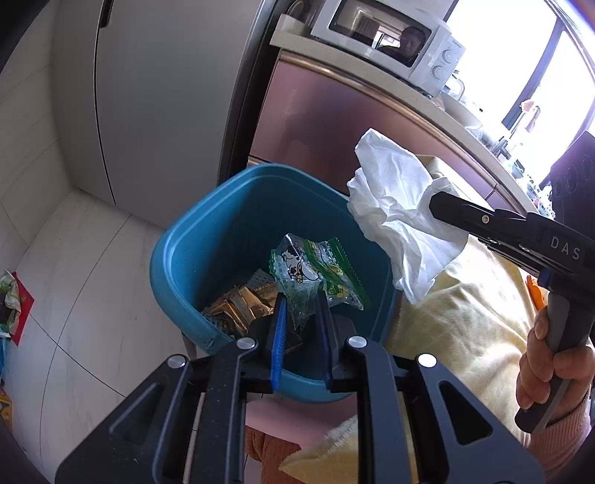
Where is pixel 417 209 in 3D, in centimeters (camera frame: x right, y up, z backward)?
(7.6, 2.0, -13.4)

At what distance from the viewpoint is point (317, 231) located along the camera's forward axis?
27.7cm

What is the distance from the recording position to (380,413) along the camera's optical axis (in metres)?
0.046

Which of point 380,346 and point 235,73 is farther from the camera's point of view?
point 235,73

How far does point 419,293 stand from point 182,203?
2.442ft

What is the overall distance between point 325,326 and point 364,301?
0.058 meters

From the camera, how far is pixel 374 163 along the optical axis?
0.139 meters

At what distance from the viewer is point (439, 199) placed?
12.3 centimetres

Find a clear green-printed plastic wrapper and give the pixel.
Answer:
(316,274)

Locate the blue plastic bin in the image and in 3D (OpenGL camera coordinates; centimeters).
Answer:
(208, 223), at (-8.5, 1.6, -20.2)

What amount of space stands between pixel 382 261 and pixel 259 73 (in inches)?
20.27

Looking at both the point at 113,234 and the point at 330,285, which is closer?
the point at 330,285

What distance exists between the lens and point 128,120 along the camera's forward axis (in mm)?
455

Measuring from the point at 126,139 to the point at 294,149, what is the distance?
53.6 centimetres

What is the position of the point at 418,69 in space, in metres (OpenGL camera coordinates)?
(0.352, 0.510, -0.470)

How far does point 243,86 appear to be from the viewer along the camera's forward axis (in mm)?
431

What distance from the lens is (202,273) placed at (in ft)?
0.794

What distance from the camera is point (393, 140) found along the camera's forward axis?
0.507 m

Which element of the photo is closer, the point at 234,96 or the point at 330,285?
the point at 330,285
